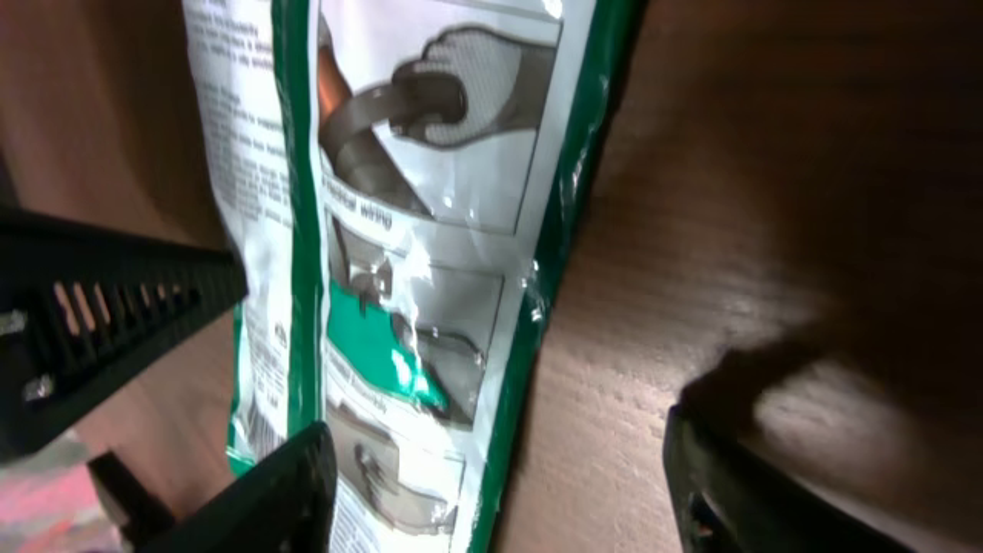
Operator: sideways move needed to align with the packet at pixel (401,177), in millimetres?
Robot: Left 17 millimetres
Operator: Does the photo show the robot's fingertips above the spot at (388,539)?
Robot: Yes
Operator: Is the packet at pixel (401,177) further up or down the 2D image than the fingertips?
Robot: Up
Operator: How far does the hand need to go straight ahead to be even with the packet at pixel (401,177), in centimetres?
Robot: 2.8 centimetres
